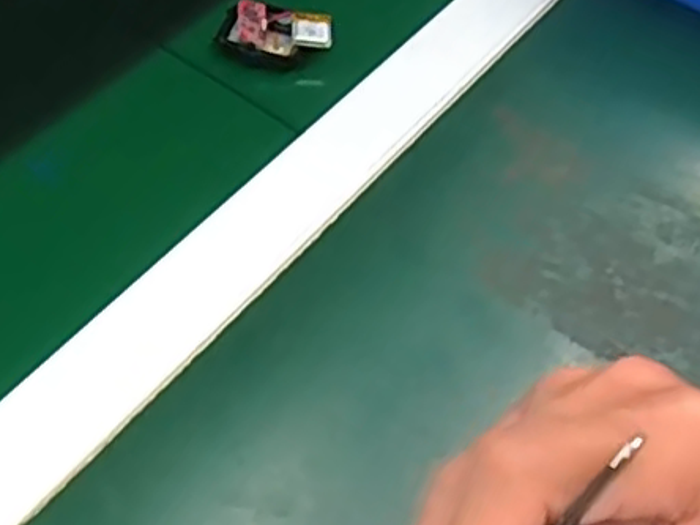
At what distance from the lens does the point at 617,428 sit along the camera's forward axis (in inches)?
8.21

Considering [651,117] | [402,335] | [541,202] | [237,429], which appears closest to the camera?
[237,429]

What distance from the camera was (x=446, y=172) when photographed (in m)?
0.401

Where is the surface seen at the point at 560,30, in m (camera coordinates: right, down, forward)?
(0.110, -0.123, 0.481)

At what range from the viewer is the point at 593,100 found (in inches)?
18.13

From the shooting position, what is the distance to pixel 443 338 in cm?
35.6

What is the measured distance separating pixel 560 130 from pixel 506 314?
0.386 feet

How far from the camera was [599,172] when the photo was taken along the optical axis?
0.421m

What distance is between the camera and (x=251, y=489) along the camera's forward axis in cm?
31.0

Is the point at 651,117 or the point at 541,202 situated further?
the point at 651,117

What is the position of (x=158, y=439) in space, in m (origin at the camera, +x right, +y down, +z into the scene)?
(-0.069, 0.063, 0.313)

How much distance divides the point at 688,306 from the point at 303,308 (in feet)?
0.516

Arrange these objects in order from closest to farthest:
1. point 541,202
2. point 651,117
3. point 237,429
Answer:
point 237,429, point 541,202, point 651,117

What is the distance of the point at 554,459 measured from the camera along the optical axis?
8.00 inches

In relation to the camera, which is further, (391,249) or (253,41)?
(253,41)

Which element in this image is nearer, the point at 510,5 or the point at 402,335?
the point at 402,335

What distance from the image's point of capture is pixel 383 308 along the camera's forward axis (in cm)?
35.8

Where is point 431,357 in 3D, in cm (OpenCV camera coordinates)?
(3.1, 3.7, 35.1)

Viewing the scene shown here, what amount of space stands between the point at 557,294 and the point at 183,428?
0.530 feet

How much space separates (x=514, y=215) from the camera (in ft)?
1.298

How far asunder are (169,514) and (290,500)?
0.042 meters

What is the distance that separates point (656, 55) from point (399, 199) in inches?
7.51

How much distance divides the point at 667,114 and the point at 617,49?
1.90 inches
